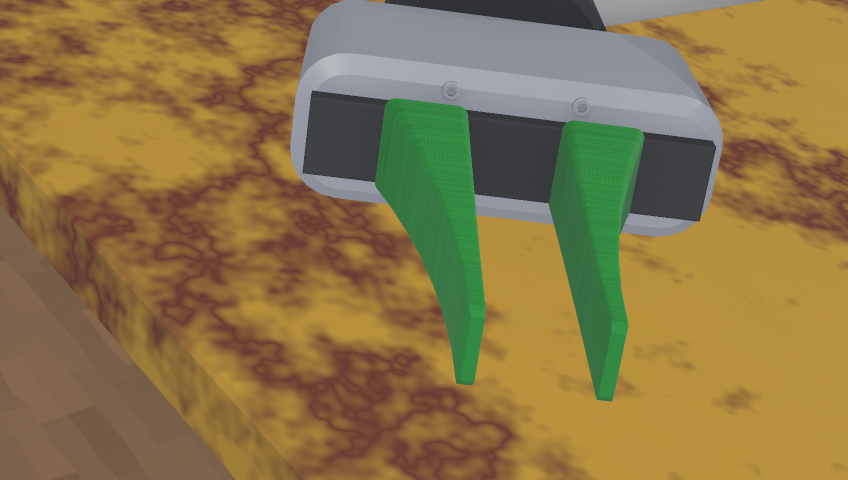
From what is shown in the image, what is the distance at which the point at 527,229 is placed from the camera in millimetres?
623

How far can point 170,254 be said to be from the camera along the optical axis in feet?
1.807

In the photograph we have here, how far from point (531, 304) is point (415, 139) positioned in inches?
8.74

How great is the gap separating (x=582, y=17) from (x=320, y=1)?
350 mm

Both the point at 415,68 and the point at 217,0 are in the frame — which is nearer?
the point at 415,68

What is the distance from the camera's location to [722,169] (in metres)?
0.712

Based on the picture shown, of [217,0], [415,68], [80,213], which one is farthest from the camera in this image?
[217,0]

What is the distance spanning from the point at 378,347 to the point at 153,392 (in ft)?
4.323

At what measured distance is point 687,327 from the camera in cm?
58.6

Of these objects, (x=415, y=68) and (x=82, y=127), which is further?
(x=82, y=127)

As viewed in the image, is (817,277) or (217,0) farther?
(217,0)

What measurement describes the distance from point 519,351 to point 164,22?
0.891 feet

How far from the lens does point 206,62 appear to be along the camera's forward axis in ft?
2.262

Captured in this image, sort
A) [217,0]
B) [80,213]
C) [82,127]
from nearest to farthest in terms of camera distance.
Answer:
[80,213], [82,127], [217,0]

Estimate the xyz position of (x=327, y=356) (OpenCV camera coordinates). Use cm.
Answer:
(-3.3, 4.0, 51.9)

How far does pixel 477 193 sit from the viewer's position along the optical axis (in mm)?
394

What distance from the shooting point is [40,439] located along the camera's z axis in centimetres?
169.1

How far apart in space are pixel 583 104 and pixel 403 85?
1.84 inches

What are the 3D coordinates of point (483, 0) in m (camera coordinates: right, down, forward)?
(0.017, -0.070, 0.445)

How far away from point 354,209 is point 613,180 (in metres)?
0.261

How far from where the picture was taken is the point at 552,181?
39.3cm

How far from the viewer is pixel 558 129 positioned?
38.8cm

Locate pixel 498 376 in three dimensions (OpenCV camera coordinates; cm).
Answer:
(2.6, 4.8, 53.1)
